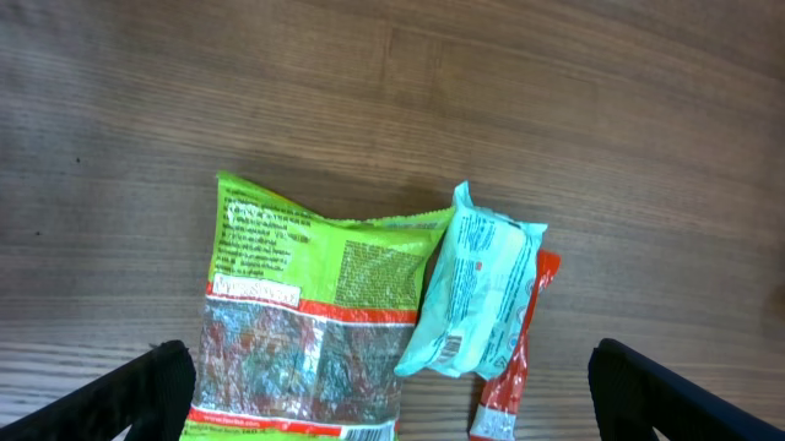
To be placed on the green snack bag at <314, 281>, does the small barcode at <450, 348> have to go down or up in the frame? up
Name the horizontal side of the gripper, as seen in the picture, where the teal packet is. right
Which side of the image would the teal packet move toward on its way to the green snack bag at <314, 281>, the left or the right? left
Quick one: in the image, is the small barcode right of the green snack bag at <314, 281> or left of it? right
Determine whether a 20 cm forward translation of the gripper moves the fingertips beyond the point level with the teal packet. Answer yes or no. yes
